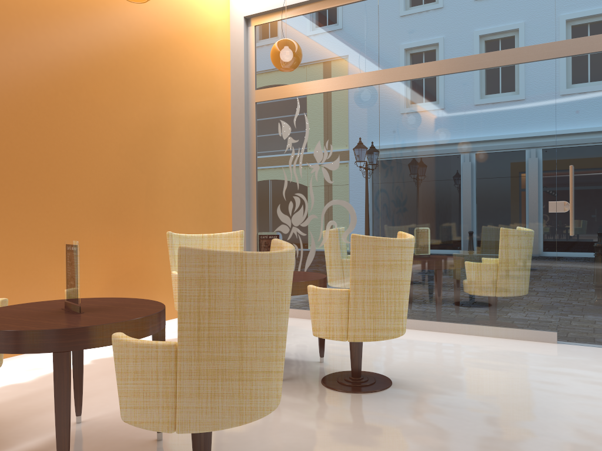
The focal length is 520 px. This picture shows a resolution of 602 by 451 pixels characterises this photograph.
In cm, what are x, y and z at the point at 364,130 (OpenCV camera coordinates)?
(66, -100, 546)

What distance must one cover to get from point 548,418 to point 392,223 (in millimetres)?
2717

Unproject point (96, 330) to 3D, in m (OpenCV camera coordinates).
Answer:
(-0.84, 0.43, 2.13)

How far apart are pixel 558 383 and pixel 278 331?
7.87 ft

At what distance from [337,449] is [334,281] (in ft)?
10.5

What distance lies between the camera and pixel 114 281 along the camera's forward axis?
186 inches

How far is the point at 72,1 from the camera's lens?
171 inches

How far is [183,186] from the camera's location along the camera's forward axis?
5.50 m

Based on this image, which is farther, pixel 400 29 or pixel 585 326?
pixel 400 29

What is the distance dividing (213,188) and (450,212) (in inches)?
103

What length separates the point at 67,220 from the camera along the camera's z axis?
430 cm

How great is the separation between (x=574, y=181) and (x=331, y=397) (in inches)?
114

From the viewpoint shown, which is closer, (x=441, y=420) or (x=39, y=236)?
(x=441, y=420)

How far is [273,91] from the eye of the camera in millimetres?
6003

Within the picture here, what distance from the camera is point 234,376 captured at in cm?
187

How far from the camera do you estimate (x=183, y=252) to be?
5.77 ft

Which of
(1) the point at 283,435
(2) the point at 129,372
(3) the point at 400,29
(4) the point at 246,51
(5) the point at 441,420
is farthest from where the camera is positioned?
(4) the point at 246,51

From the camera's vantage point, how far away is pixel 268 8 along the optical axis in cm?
593

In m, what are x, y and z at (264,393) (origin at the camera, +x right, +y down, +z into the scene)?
(-0.14, 0.63, 1.97)

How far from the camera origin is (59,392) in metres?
2.07

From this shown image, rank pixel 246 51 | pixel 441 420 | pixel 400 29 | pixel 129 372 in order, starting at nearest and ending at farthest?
pixel 129 372 → pixel 441 420 → pixel 400 29 → pixel 246 51

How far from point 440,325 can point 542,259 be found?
1127 millimetres

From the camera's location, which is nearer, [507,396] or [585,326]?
[507,396]
